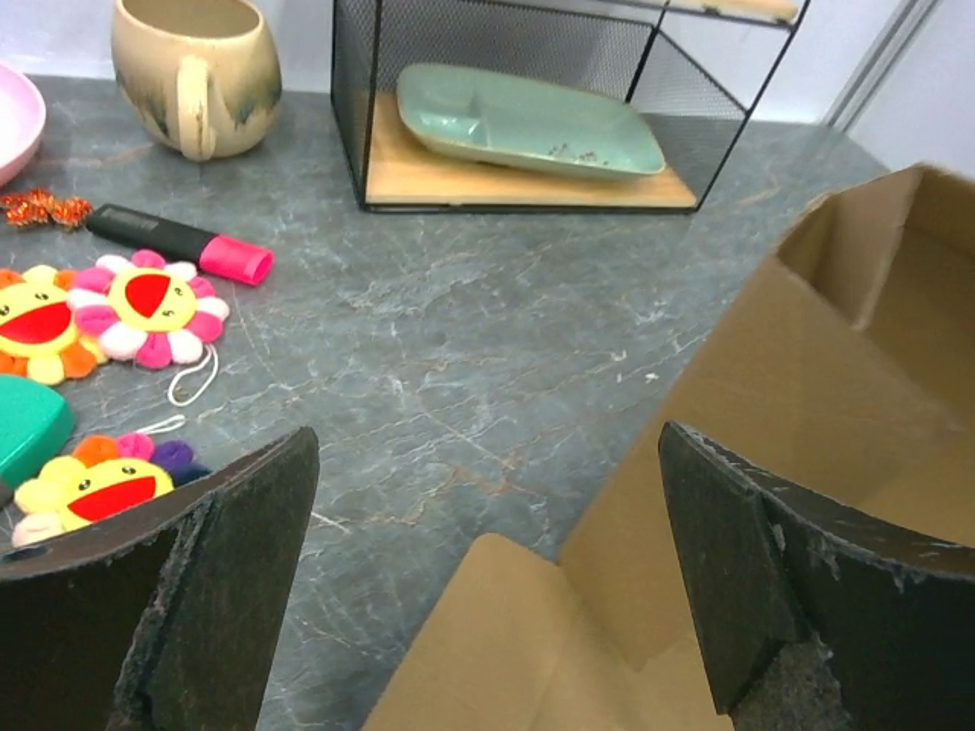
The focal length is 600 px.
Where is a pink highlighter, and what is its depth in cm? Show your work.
Position in the image: (224, 258)
Edges: (89, 215), (269, 270)
Size in pixels = √((269 - 89)² + (270 - 215)²) = 188 px
Physical size ≈ 10.9 cm
Depth = focal length × physical size / size in pixels = 600 × 10.9 / 188 = 34.8 cm
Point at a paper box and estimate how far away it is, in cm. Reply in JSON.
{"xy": [834, 373], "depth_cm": 15.0}
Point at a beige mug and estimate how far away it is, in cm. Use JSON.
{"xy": [198, 69], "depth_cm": 35.0}
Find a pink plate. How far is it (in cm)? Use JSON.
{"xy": [25, 92], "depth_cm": 38.0}
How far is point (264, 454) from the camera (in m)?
0.123
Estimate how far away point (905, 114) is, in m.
0.722
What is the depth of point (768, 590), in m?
0.092
